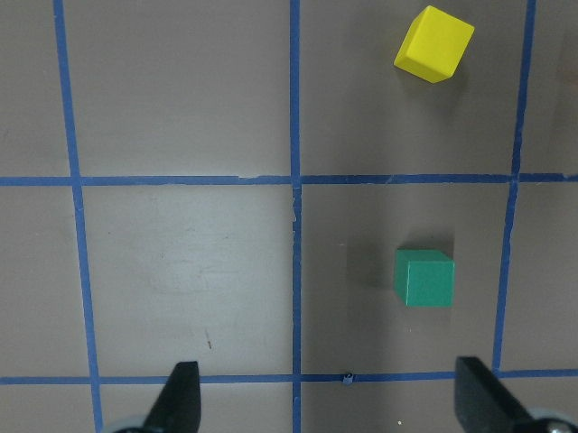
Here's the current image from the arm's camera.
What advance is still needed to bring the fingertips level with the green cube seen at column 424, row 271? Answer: 26.7 centimetres
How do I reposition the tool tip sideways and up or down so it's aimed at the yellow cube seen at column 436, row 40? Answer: right 11.9 centimetres, up 19.5 centimetres
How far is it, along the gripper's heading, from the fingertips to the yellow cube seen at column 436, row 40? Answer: 24.9 centimetres
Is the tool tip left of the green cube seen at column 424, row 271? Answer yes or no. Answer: yes
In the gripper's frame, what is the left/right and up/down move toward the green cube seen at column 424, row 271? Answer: right 12.2 centimetres, down 2.7 centimetres
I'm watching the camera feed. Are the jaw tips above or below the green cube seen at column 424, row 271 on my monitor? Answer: below
